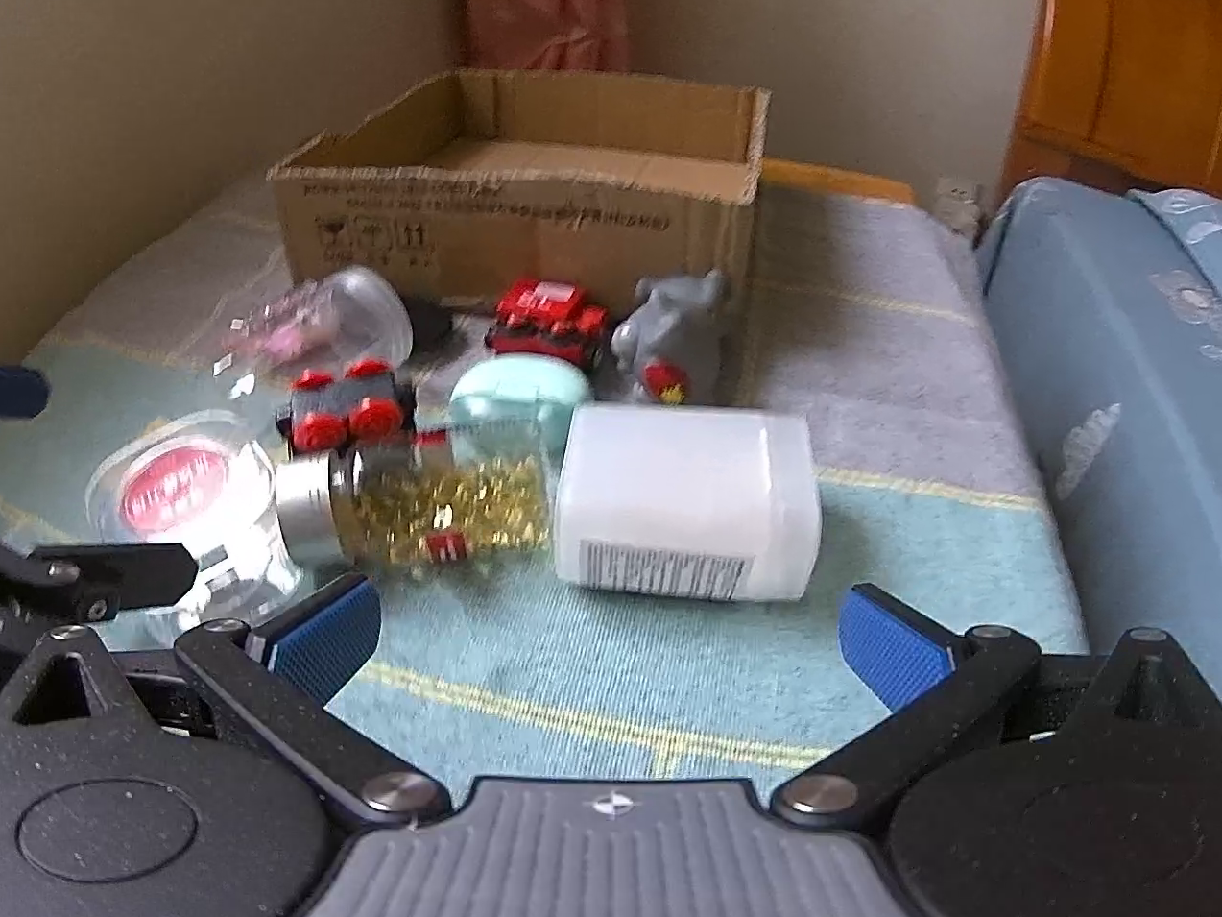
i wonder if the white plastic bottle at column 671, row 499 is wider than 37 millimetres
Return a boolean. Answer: true
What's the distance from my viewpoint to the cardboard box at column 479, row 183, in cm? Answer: about 31.8 centimetres
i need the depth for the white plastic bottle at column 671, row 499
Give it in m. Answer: about 0.222 metres
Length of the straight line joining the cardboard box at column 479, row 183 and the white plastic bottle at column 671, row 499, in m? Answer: about 0.184 metres
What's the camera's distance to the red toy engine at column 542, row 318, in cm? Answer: about 32.1 centimetres
